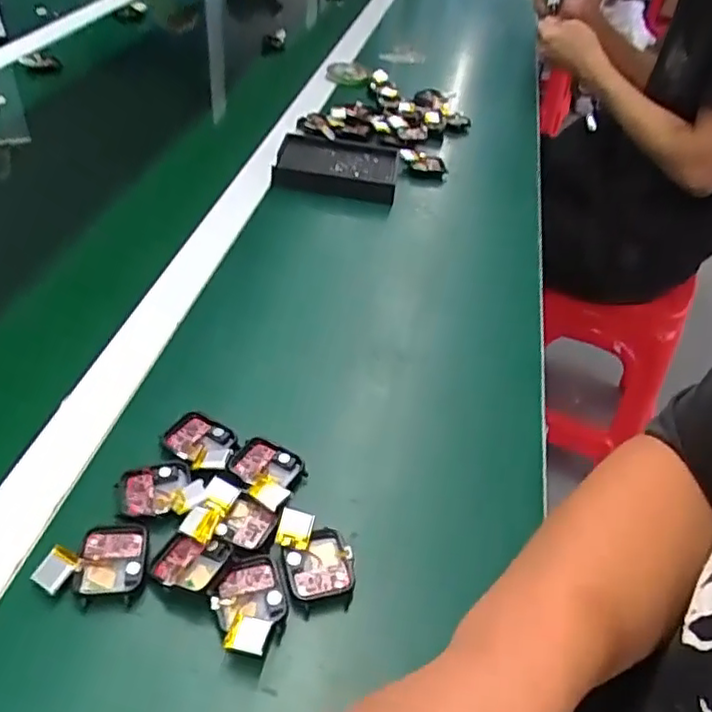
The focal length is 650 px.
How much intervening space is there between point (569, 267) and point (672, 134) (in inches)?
9.25

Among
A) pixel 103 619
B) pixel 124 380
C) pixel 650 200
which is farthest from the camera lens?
pixel 124 380

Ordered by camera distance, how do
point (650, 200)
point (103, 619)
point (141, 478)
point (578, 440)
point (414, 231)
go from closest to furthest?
point (103, 619) → point (141, 478) → point (414, 231) → point (650, 200) → point (578, 440)

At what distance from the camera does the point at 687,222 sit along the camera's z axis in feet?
3.190

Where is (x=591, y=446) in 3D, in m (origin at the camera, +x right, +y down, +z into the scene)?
(0.488, 0.188, 1.340)

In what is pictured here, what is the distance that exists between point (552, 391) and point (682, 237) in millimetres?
620

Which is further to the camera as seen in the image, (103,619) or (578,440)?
(578,440)

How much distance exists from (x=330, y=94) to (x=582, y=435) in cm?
82.8

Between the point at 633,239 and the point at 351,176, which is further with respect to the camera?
the point at 633,239

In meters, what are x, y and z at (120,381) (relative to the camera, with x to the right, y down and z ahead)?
(-0.384, 0.042, 1.053)

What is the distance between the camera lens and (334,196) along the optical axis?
0.705m

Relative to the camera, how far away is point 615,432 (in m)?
1.315

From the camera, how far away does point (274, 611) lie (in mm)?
350

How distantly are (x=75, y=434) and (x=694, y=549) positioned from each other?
97.2cm

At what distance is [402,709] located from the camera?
0.847 ft

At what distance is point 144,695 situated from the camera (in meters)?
0.323

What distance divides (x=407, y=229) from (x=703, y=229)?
56.8 centimetres

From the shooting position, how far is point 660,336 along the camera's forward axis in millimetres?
1169

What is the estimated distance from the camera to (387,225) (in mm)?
713

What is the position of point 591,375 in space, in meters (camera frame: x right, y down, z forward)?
(0.579, 0.048, 1.588)

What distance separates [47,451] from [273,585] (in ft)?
2.740

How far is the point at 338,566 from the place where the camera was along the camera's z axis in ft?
1.223
